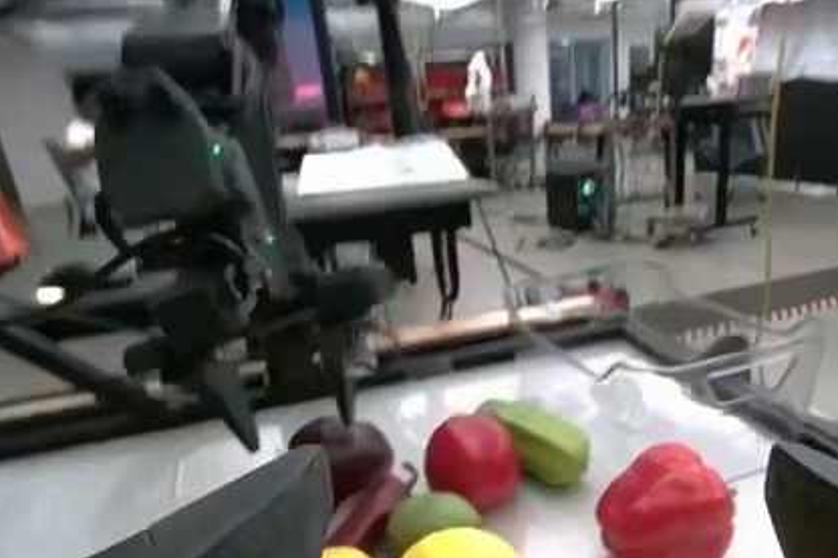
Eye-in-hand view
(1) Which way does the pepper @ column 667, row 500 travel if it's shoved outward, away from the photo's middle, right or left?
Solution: right
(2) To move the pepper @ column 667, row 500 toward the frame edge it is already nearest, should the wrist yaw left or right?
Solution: left
